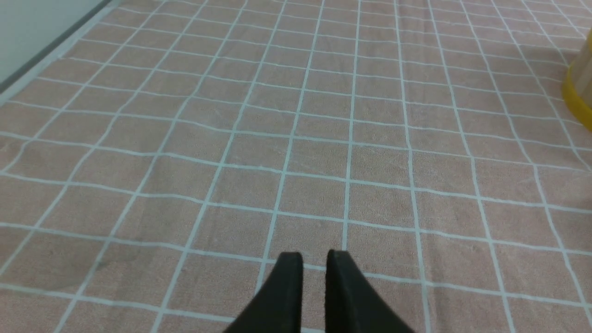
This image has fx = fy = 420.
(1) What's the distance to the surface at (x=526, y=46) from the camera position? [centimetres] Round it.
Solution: roughly 50 centimetres
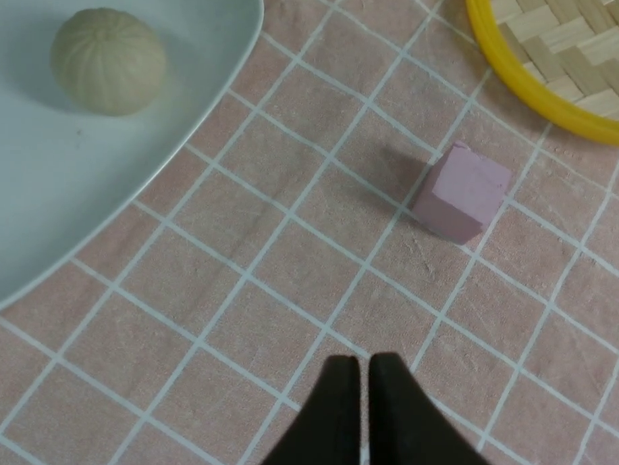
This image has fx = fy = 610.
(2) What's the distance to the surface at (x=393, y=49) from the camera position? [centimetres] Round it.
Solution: roughly 36 centimetres
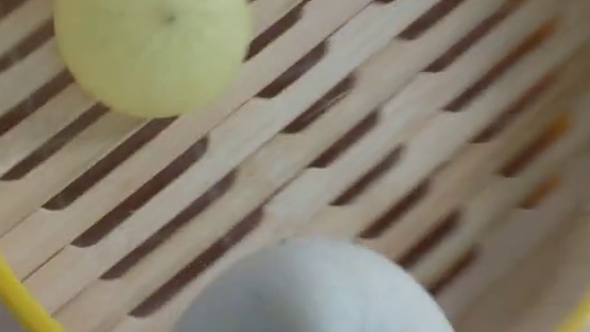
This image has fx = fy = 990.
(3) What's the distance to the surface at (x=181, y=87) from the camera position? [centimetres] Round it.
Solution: roughly 29 centimetres
